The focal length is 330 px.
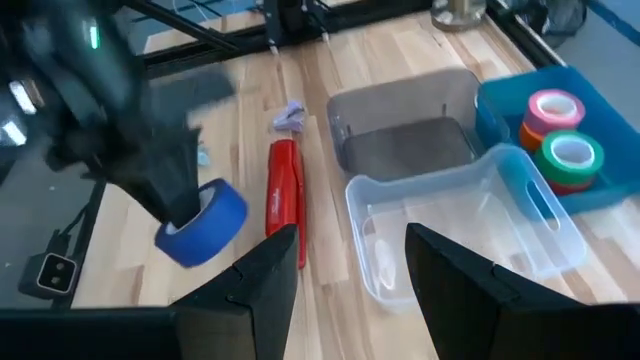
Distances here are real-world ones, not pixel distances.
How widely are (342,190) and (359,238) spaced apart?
0.097 meters

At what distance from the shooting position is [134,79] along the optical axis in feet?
0.673

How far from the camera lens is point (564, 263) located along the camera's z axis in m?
0.349

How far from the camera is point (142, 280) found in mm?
419

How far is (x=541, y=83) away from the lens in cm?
43.1

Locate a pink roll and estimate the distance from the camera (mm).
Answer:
[553,108], 408 mm

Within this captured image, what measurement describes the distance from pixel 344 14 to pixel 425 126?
34.4 cm

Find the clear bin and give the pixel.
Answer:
(460, 220)

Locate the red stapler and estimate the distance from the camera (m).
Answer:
(283, 200), 0.384 m

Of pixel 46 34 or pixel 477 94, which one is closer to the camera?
pixel 46 34

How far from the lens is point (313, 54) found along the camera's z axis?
2.086 feet

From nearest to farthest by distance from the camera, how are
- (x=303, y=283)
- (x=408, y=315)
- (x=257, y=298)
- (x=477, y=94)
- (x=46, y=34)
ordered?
(x=257, y=298)
(x=46, y=34)
(x=408, y=315)
(x=303, y=283)
(x=477, y=94)

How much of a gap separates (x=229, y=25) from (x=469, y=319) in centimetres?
82.6

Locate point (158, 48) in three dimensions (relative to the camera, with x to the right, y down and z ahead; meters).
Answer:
(-0.387, -0.303, 0.738)

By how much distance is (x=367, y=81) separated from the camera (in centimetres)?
56.5

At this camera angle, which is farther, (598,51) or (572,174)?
(598,51)

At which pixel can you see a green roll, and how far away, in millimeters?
(569,155), 370 millimeters

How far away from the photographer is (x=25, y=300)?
0.398 meters

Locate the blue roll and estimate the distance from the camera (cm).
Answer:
(205,225), 22.3 cm

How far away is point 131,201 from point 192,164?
32.7cm

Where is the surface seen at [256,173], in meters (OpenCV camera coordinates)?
(-0.106, -0.009, 0.490)

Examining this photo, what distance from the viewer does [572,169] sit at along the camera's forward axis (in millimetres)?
353

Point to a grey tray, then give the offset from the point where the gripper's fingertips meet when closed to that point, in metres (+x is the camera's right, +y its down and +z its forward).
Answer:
[410,135], offset (0.115, -0.084, 0.372)
